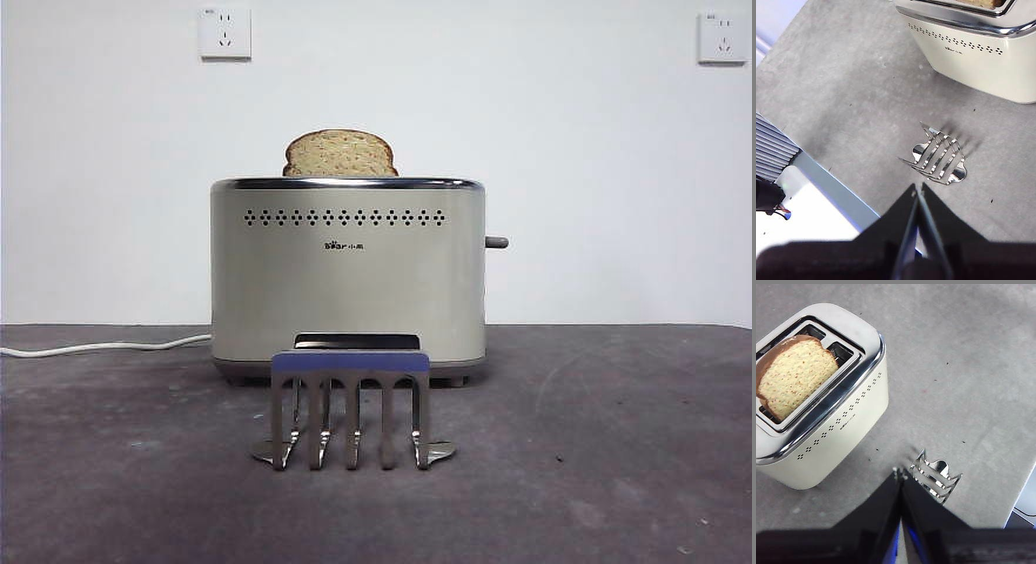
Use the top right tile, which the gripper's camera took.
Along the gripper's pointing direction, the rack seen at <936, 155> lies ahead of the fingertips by 32 cm.
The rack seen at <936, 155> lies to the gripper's right.
